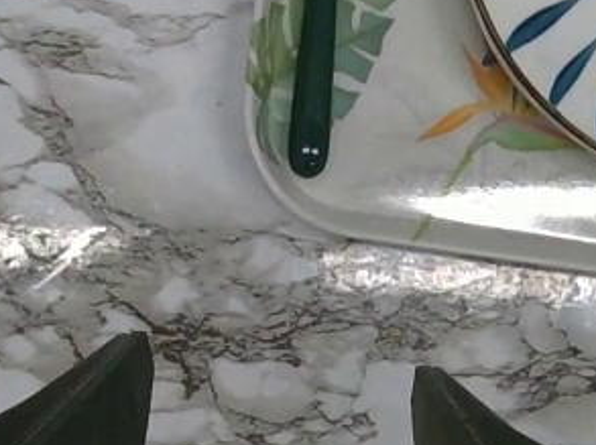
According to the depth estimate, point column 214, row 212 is 301 mm from the camera.
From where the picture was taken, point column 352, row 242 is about 311 mm away.
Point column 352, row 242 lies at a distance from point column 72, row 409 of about 205 mm.
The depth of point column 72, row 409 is 114 mm.
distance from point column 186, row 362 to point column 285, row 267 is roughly 52 mm
